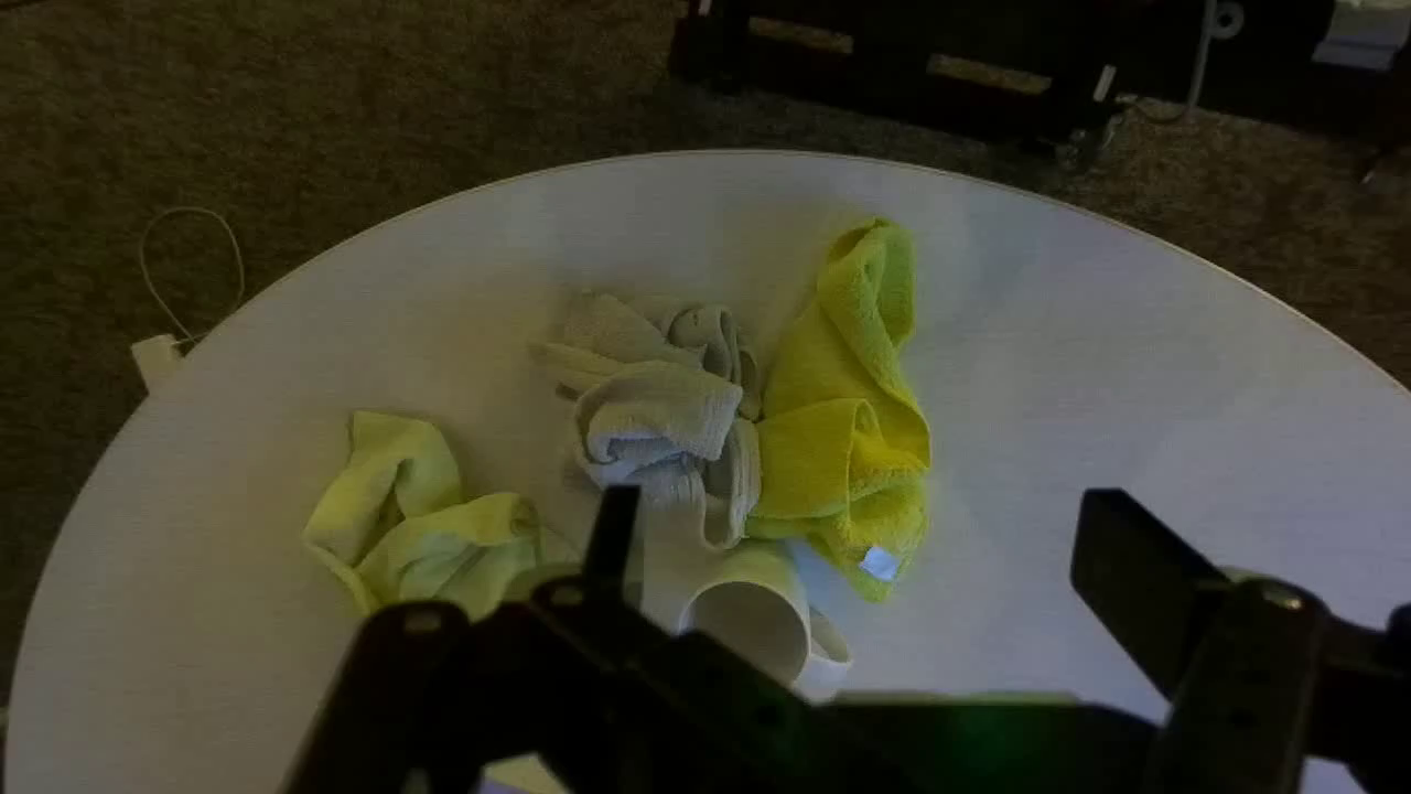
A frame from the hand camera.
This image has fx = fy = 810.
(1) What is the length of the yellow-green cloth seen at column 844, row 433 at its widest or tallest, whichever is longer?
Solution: It's about 8.7 in long.
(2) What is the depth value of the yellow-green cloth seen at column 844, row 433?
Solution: 19.4 in.
